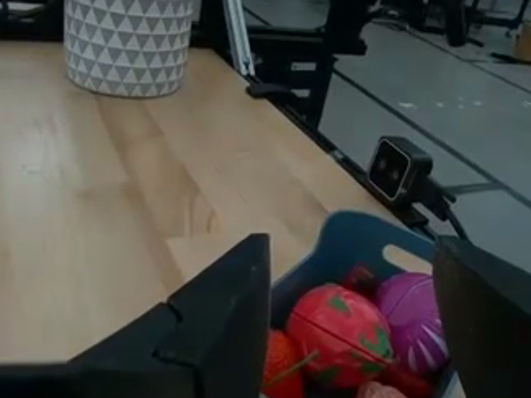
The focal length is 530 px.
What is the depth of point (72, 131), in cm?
47.6
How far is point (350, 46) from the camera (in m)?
0.915
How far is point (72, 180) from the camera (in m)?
0.409
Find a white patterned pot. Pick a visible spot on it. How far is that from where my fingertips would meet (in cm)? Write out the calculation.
Where the fingertips would meet: at (354, 265), depth ≈ 11.0 cm
White patterned pot: at (129, 12), depth ≈ 51.1 cm
Ahead = object depth − fingertip depth = 51.1 − 11.0 = 40.1 cm
Right of the fingertips ≈ -18.1 cm
Down from the fingertips ≈ -17.5 cm
Total distance = √(ahead² + right² + down²) = √(40.1² + (-18.1)² + (-17.5)²) = 47.3 cm
